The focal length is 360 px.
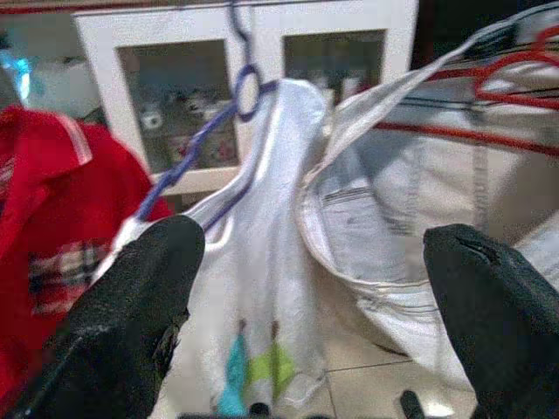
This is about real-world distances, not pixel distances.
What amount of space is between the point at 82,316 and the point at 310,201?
0.921ft

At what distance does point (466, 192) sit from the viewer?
33.8cm

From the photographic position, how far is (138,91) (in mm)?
843

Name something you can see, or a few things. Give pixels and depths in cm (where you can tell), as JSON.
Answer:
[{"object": "white shirt", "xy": [263, 218], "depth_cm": 34.1}, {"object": "blue hanger", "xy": [199, 138]}]

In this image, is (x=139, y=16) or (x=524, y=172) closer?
(x=524, y=172)

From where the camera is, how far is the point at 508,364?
0.222 ft

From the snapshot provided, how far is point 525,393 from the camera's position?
0.209ft

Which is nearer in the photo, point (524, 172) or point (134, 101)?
point (524, 172)

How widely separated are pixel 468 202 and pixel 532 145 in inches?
2.95

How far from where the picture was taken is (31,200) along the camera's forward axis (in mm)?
321

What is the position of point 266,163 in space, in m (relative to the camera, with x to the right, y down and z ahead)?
(-0.012, -0.043, 0.317)

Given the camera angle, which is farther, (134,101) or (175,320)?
(134,101)

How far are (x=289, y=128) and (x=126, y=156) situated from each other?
18.2 centimetres

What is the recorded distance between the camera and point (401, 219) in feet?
1.284

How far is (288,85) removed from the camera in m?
0.316

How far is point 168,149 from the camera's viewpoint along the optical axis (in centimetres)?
94.0

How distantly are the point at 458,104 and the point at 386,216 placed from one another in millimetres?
139

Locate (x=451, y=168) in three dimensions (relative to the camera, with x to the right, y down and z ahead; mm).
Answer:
(164, -42, 339)
